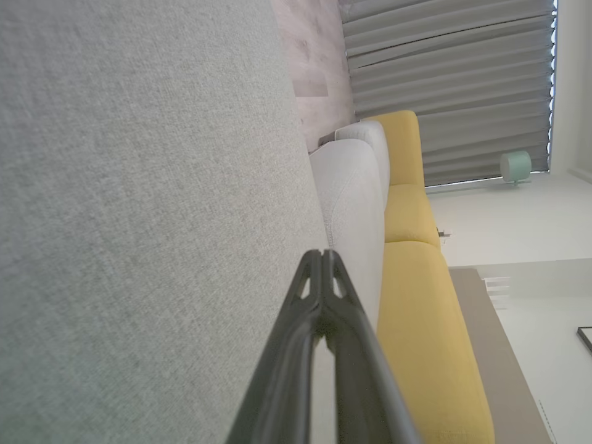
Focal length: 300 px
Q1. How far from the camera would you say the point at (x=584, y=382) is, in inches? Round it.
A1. 48 in

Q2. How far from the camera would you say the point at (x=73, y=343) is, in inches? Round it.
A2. 4 in

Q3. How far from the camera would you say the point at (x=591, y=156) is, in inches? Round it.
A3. 108 in

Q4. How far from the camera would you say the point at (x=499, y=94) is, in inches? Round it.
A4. 119 in

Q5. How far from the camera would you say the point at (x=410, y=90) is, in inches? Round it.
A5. 128 in

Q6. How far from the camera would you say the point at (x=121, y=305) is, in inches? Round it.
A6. 5 in

